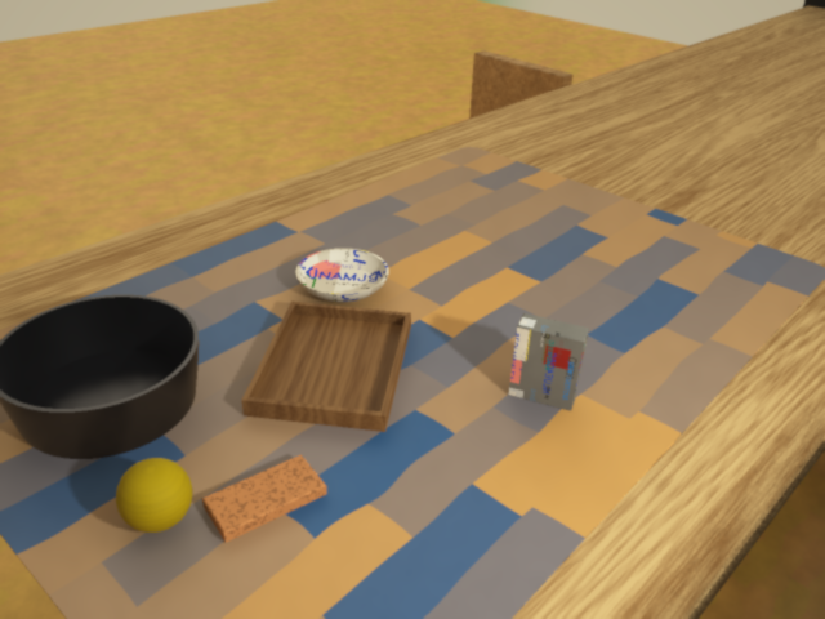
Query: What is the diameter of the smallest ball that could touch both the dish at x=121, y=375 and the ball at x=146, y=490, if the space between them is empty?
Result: 3.9 cm
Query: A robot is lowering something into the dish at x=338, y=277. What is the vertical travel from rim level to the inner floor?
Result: 1.3 cm
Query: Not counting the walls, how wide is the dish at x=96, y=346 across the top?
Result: 12.2 cm
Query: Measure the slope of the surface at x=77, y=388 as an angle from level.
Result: 0°
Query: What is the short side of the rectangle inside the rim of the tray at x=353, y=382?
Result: 8.7 cm
